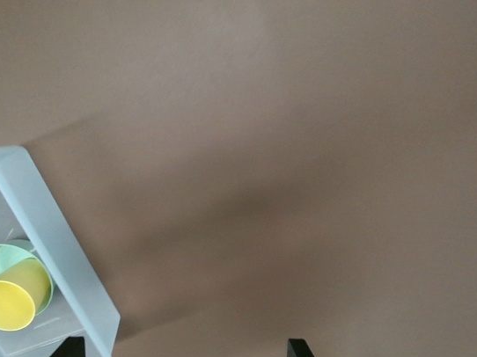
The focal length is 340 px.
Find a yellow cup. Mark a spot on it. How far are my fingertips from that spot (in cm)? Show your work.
Where the fingertips would meet: at (188, 343), depth ≈ 16.4 cm
Yellow cup: at (8, 301), depth ≈ 44.2 cm
Forward = object depth - fingertip depth = 44.2 - 16.4 = 27.8 cm
Right of the fingertips ≈ -25.3 cm
Down from the fingertips ≈ 5.1 cm
Distance = √(forward² + right² + down²) = √(27.8² + (-25.3)² + 5.1²) = 37.9 cm
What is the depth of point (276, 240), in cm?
50.4
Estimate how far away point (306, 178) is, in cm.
47.4
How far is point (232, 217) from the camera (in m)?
0.492
